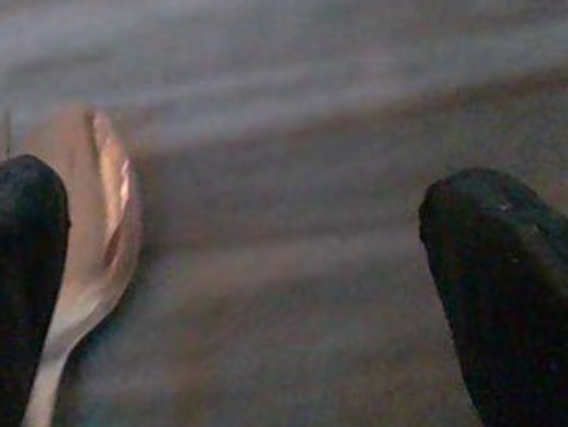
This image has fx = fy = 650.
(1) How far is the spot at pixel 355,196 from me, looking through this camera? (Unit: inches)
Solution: Roughly 5.4 inches.
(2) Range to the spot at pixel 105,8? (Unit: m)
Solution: Its depth is about 0.237 meters.
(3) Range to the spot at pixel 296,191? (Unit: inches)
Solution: Estimated at 5.6 inches.
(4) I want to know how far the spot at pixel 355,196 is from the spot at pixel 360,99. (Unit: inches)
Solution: About 1.4 inches, straight-line.
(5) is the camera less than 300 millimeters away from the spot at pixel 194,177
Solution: yes
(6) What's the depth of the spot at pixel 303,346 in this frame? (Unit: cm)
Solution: It's about 11.4 centimeters away.
